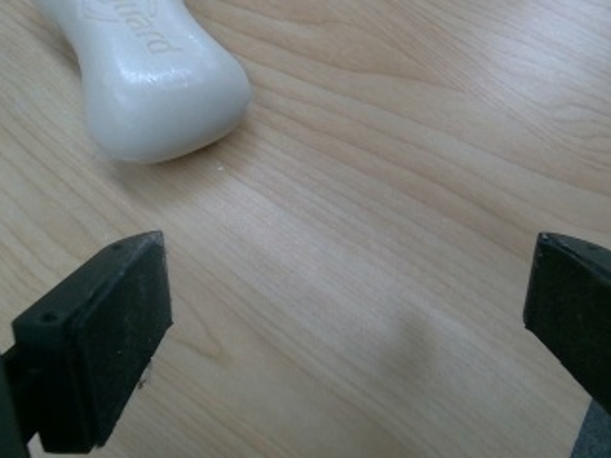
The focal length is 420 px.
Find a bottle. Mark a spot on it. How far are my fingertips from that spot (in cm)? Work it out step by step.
Where the fingertips would meet: at (347, 252), depth ≈ 11.2 cm
Bottle: at (151, 71), depth ≈ 11.7 cm
Forward = object depth − fingertip depth = 11.7 − 11.2 = 0.5 cm
Right of the fingertips ≈ -5.5 cm
Down from the fingertips ≈ -5.1 cm
Distance = √(forward² + right² + down²) = √(0.5² + (-5.5)² + (-5.1)²) = 7.5 cm
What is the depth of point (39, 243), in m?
0.13
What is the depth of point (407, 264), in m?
0.14
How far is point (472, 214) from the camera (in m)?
0.14
